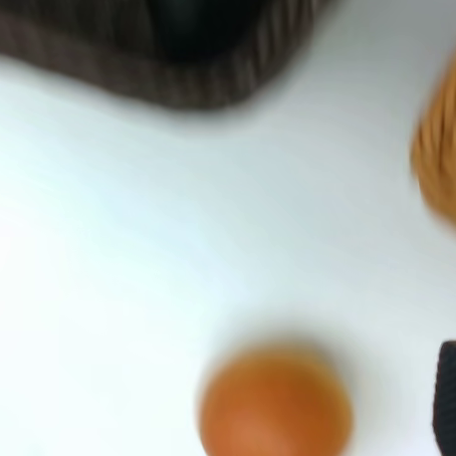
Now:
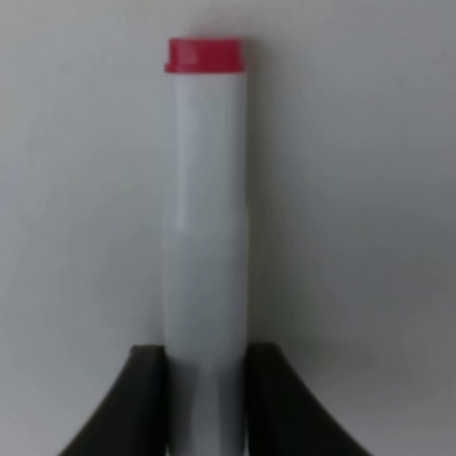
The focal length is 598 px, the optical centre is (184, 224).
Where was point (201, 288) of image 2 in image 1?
out of view
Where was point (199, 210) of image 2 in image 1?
out of view
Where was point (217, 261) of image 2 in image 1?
out of view
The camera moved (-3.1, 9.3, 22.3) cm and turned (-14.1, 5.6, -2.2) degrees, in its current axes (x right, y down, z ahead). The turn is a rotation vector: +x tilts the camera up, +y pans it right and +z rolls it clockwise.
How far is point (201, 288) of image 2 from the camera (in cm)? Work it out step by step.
Match in image 1: out of view, so can't triangulate
Estimated depth ≈ 10.3 cm
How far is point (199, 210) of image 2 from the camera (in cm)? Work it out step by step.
Match in image 1: out of view, so can't triangulate
Estimated depth ≈ 10.1 cm
